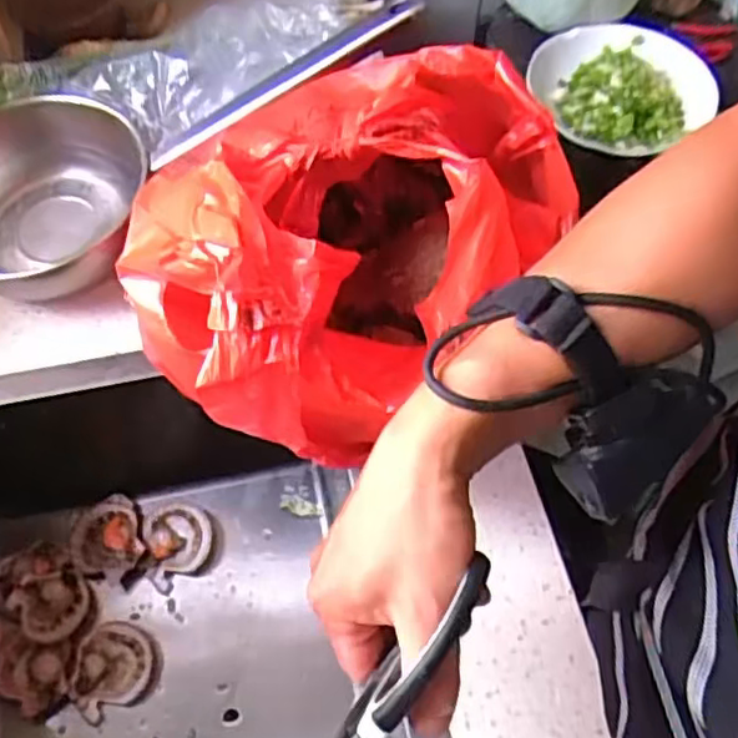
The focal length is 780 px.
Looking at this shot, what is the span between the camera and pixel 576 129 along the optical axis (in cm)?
79.6

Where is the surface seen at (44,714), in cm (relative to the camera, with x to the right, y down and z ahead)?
(-27.8, 29.6, 66.8)

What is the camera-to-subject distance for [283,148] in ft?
1.473

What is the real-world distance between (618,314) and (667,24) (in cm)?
68.7

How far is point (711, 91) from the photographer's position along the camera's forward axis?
2.734 ft

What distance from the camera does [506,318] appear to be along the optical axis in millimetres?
355

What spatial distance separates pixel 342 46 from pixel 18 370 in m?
0.353

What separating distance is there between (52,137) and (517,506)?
49.4cm

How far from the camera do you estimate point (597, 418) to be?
1.142ft

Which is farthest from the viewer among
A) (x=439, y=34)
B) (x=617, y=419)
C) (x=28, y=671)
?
(x=439, y=34)

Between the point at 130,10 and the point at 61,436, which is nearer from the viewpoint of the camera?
the point at 61,436

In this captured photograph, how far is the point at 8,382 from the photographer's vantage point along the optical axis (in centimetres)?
59.8

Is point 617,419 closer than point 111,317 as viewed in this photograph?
Yes

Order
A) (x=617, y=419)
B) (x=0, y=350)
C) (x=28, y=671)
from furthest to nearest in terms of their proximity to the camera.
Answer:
(x=28, y=671) → (x=0, y=350) → (x=617, y=419)

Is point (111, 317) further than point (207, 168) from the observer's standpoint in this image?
Yes

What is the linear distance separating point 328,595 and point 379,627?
1.13 inches

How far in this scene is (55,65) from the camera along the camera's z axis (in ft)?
2.152

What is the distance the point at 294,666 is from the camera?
2.347ft

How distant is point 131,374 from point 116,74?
0.250 metres

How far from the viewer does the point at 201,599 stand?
73.8 centimetres

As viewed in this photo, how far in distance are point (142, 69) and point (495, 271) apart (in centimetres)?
38.9

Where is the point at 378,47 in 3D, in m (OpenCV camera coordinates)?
(0.007, -0.239, 0.571)

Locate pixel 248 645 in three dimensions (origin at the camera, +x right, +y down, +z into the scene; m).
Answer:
(-0.110, 0.251, 0.719)
